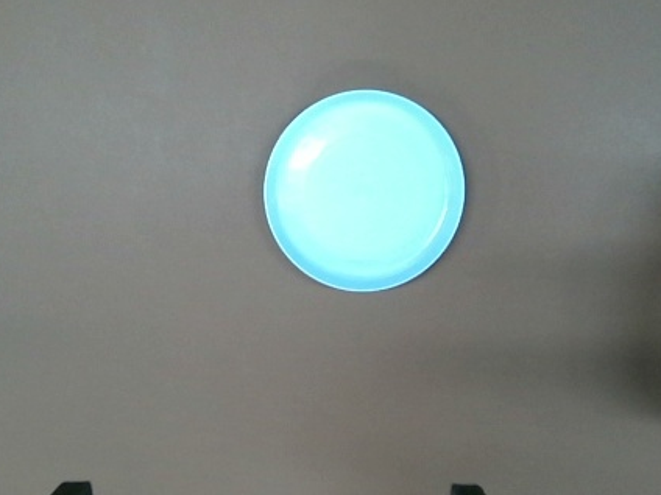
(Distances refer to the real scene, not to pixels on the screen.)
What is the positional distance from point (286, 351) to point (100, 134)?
284mm

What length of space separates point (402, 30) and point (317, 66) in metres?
0.08

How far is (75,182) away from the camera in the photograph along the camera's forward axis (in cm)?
60.7

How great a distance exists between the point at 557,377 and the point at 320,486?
264 millimetres

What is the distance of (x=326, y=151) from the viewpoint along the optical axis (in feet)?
1.89

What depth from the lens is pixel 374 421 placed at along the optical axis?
1.988 ft

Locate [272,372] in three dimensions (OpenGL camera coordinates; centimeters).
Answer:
(-6.0, -12.9, -61.0)

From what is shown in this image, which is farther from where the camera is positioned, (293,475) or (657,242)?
(293,475)

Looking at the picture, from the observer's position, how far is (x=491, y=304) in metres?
0.59

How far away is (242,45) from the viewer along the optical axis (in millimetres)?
581

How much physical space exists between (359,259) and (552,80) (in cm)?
23.8

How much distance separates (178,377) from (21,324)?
180 mm

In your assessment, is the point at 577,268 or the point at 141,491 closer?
the point at 577,268

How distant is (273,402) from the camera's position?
2.009 feet

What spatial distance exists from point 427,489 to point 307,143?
36.8 cm

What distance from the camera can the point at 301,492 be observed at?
2.034 feet

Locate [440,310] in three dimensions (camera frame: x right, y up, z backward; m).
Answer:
(0.106, -0.062, -0.590)

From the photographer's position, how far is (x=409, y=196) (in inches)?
22.61

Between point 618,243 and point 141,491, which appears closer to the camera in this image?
point 618,243

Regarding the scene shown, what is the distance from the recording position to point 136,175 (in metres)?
0.60

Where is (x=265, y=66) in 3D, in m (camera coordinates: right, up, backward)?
(-0.062, 0.171, -0.581)
